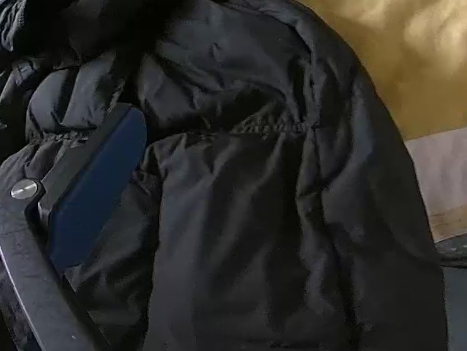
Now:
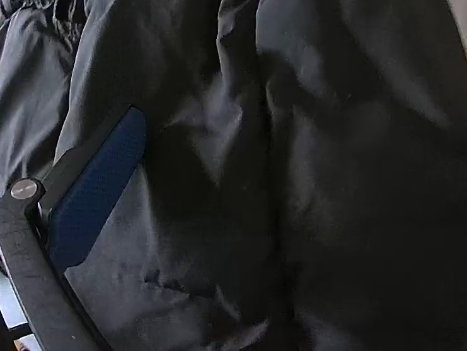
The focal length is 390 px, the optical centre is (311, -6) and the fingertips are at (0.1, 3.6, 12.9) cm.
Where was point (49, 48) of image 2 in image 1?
[128, 190]
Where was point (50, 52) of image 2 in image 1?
[128, 193]
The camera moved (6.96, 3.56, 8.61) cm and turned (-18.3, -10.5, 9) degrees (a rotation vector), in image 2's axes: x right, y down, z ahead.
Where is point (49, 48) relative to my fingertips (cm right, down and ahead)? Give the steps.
Same point in image 1: (128, 190)
Lens distortion: too large to triangulate
Estimated depth ≈ 15.8 cm
Right of the camera ≈ -12.9 cm
Down from the camera ≈ 2.7 cm
From the fingertips = (right, down, depth) − fingertips = (-12.9, 2.7, 15.8) − (0.1, 3.6, 12.9) = (-13.0, -0.9, 2.9) cm
If I closed now, would that point be between the fingertips? no
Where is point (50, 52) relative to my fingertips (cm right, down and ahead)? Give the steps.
Same point in image 1: (128, 193)
Lens distortion: too large to triangulate
Estimated depth ≈ 15.7 cm
Right of the camera ≈ -12.8 cm
Down from the camera ≈ 2.8 cm
From the fingertips = (right, down, depth) − fingertips = (-12.8, 2.8, 15.7) − (0.1, 3.6, 12.9) = (-12.9, -0.8, 2.8) cm
If I closed now, would that point be between the fingertips? no
